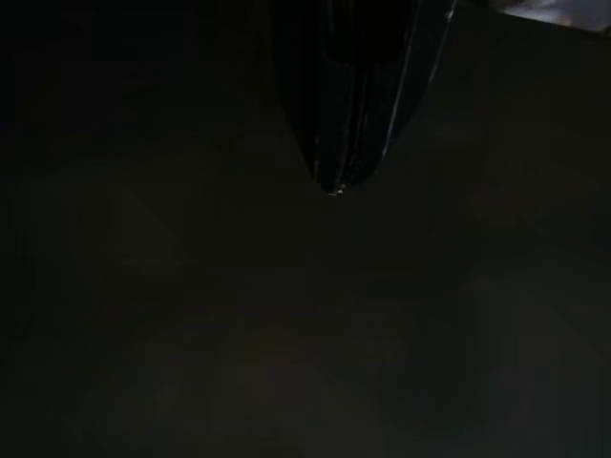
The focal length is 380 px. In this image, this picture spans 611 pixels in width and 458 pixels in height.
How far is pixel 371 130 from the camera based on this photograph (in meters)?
0.079

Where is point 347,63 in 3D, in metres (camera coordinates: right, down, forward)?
(0.007, -0.031, 0.067)

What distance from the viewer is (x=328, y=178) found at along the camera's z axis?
9.4 centimetres

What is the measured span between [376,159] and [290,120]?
0.072 feet

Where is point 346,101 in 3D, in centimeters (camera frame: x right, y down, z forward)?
(0.8, -2.7, 7.3)

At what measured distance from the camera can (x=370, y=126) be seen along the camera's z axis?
0.078 meters

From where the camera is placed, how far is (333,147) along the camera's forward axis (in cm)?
8.4

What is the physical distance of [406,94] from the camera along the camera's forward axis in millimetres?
72

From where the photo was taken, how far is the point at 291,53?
7.0cm

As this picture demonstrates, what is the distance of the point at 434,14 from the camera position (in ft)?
0.258

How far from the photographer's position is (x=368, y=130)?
0.079 meters

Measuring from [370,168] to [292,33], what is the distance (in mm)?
36

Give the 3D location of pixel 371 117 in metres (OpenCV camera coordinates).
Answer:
(0.013, -0.024, 0.076)

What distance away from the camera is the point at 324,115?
7.7cm
